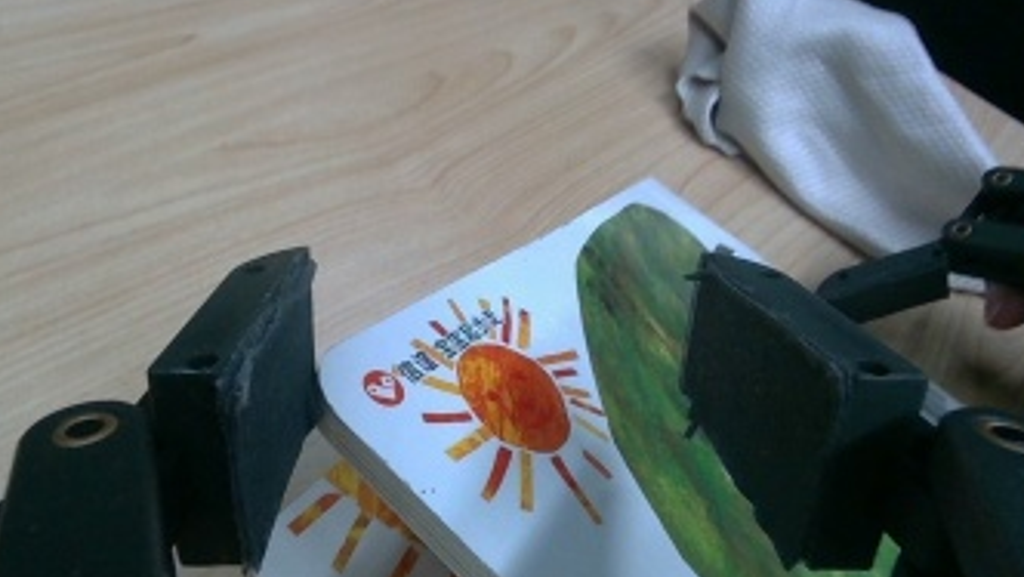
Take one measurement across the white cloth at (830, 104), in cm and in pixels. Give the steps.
Real size ≈ 7.9 cm
Endpoints: (775, 183), (893, 16)
Apparent size = sqrt((893 - 775)^2 + (183 - 16)^2) = 204 px
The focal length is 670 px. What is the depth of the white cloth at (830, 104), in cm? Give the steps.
Distance from the camera = focal length * real size / apparent size = 670 * 7.9 / 204 = 25.9 cm
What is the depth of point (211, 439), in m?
0.069
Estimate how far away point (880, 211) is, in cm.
28.0
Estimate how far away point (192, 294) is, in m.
0.181
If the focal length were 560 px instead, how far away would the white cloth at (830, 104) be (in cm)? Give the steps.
Distance from the camera = focal length * real size / apparent size = 560 * 7.9 / 204 = 21.7 cm
